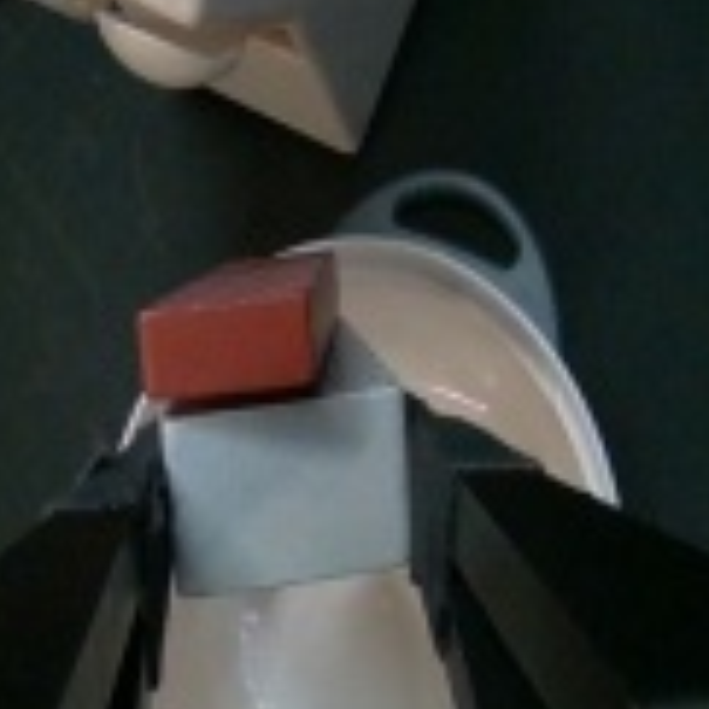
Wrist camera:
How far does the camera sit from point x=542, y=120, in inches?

9.4in

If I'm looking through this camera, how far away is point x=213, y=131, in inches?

10.2in

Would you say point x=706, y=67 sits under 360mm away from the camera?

yes

